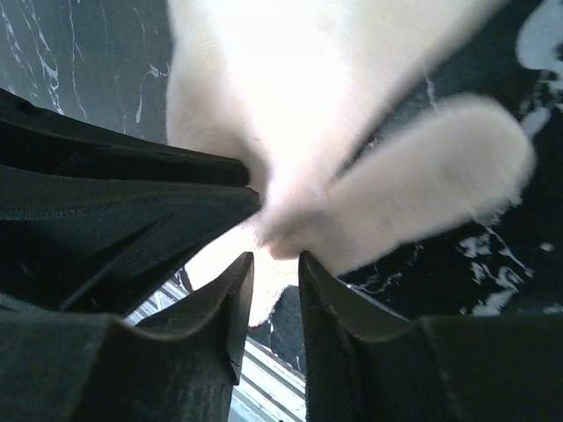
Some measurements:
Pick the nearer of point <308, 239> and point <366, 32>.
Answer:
point <366, 32>
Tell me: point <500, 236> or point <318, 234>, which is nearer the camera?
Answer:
point <500, 236>
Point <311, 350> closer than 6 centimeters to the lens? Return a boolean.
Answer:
false
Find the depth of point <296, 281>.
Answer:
16.5 centimeters
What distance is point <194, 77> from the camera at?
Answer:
14.8 centimeters
